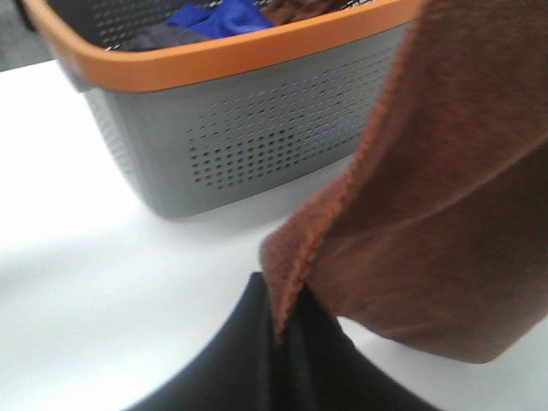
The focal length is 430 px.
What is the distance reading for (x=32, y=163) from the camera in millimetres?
414

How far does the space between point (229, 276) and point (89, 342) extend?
114 millimetres

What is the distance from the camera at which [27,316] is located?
0.331m

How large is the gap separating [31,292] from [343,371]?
13.48 inches

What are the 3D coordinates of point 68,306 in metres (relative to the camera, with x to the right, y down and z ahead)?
(-0.160, 0.090, 0.337)

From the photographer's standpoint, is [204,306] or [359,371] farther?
[204,306]

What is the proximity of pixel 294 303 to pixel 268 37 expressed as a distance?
184 mm

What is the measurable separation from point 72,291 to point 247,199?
165mm

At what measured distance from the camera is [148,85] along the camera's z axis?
233 mm

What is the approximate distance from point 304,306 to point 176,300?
0.890ft

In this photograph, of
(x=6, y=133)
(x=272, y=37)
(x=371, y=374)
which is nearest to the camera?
(x=371, y=374)

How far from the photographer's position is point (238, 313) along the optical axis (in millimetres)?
92

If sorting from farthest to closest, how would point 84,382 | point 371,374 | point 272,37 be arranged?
point 84,382 → point 272,37 → point 371,374

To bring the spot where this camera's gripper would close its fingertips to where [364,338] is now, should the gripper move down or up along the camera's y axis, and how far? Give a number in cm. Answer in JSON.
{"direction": "down", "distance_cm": 8.3}

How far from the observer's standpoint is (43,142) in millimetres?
429

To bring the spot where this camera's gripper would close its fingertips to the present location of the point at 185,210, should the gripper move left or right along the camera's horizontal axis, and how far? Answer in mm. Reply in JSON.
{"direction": "left", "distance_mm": 75}

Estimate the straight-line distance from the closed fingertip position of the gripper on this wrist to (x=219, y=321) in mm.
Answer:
232

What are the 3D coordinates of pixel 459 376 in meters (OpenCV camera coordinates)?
(0.138, 0.138, 0.322)

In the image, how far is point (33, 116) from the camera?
17.64 inches

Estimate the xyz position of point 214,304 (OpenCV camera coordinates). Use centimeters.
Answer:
(-4.8, 9.1, 34.5)

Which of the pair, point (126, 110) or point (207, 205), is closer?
point (126, 110)

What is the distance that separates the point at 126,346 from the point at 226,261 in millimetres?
99

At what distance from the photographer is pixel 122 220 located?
1.260ft

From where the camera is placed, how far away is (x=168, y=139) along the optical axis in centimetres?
28.2

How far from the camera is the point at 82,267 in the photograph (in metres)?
0.357

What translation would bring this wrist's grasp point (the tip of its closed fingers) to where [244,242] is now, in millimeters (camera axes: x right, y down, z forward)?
(-27, 15, 258)
